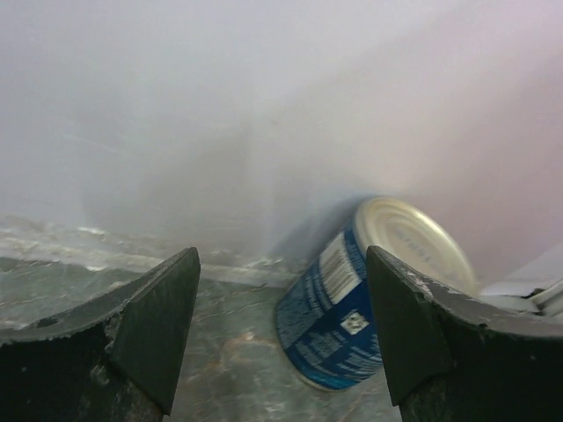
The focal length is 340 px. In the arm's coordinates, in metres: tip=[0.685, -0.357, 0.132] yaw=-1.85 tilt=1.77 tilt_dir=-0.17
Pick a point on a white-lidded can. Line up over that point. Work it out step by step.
White-lidded can: at (325, 324)
Spot straight below the gripper: (199, 363)
Gap right in the image ≈ 0.057 m
Gap up in the image ≈ 0.013 m
Image right, in the arm's axes = (cos(yaw), sin(yaw)) = (cos(-1.85), sin(-1.85)) = (-0.276, -0.961)
Image up, in the arm's axes = (-sin(yaw), cos(yaw)) = (0.961, -0.276)
Move = gap right × image right + gap up × image up = 0.057 × (-0.276, -0.961) + 0.013 × (0.961, -0.276) = (-0.003, -0.058) m
New position = tip + move = (0.685, -0.357) + (-0.003, -0.058) = (0.682, -0.415) m
Length of the move = √((-0.003)² + (-0.058)²) = 0.058 m
Lined up already (within 0.02 m)? 0.058 ≥ 0.02, so no
